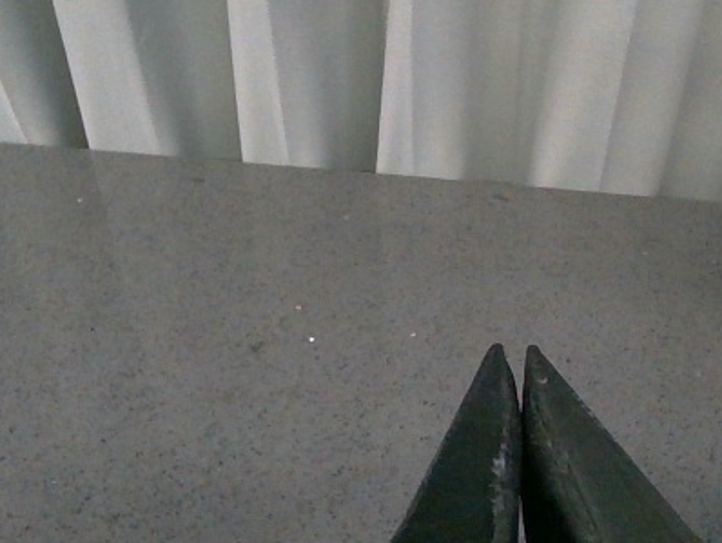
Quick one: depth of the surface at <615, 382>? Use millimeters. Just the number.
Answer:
454
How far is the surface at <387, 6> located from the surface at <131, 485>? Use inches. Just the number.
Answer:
16
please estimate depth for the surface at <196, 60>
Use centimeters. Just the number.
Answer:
67
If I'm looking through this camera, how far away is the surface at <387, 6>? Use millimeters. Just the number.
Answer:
588
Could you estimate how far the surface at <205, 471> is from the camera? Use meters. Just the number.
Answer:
0.41
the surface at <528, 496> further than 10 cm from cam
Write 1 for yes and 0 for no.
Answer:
0
